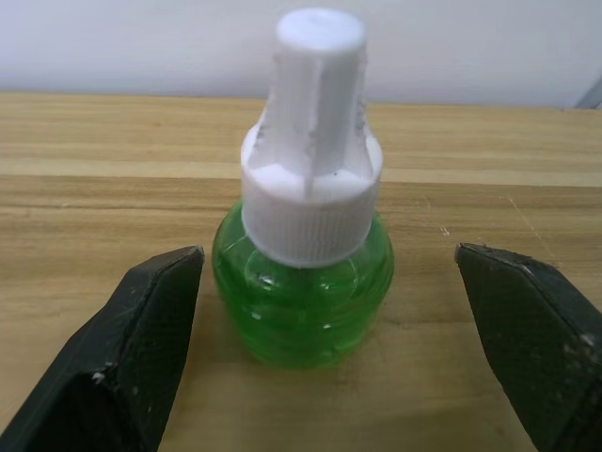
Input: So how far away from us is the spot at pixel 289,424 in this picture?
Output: It's 82 mm away.
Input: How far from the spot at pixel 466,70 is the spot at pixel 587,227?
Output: Roughly 84 mm.
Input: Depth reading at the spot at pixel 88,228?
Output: It's 119 mm away.
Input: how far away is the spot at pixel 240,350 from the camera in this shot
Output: That's 90 mm.
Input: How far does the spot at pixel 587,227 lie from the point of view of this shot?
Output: About 126 mm.
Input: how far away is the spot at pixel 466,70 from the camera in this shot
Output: It's about 165 mm away.
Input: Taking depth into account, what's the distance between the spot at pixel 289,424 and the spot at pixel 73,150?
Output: Looks like 132 mm.
